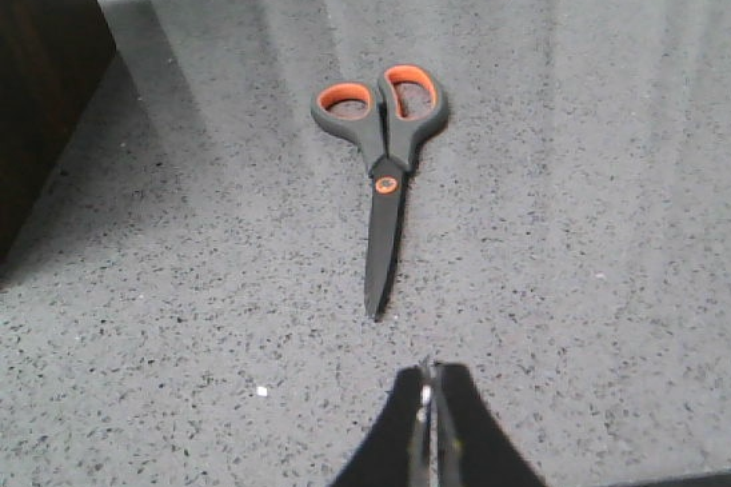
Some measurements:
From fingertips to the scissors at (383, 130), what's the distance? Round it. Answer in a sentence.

The gap from the gripper tips to the scissors at (383, 130) is around 27 centimetres.

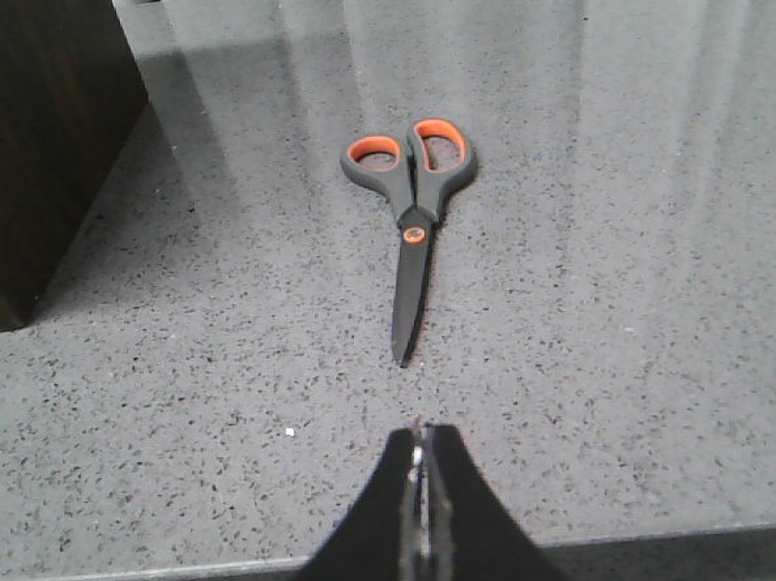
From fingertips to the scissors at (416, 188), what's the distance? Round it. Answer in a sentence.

The gap from the gripper tips to the scissors at (416, 188) is around 26 centimetres.

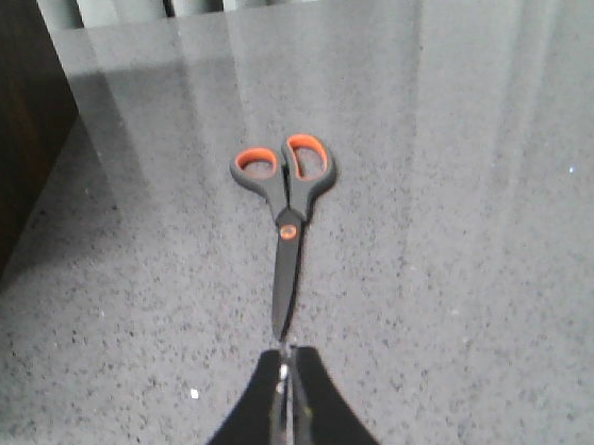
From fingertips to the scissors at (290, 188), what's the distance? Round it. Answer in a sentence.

The gap from the gripper tips to the scissors at (290, 188) is around 27 centimetres.

